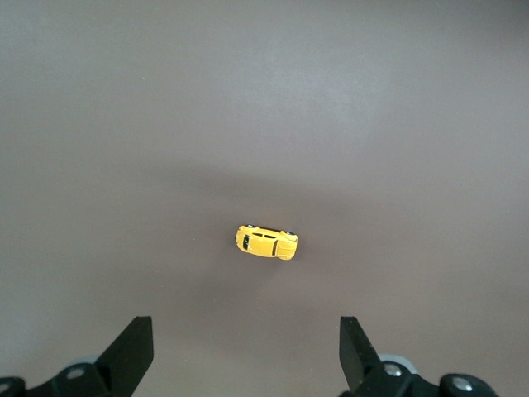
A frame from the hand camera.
Query: Robot, how far are your fingertips from the car?
a. 37.1 cm
b. 77.4 cm
c. 53.6 cm
d. 25.6 cm
Result: a
